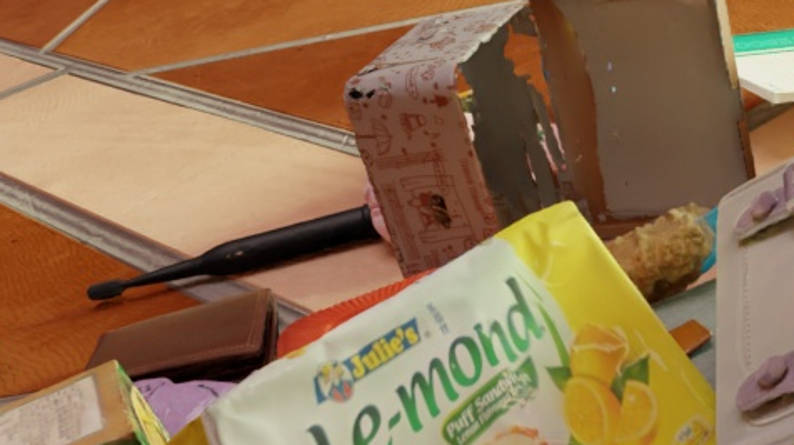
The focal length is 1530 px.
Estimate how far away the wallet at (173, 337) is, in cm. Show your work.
Endpoints: (87, 368), (275, 318)
Actual size ≈ 12.3 cm
Size in pixels = √((275 - 87)² + (368 - 318)²) = 195 px
Depth = focal length × actual size / size in pixels = 1530 × 12.3 / 195 = 96.5 cm
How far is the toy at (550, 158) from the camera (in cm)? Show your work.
Endpoints: (365, 205), (556, 128)
Actual size ≈ 14.6 cm
Size in pixels = √((556 - 365)² + (205 - 128)²) = 206 px
Depth = focal length × actual size / size in pixels = 1530 × 14.6 / 206 = 108.4 cm
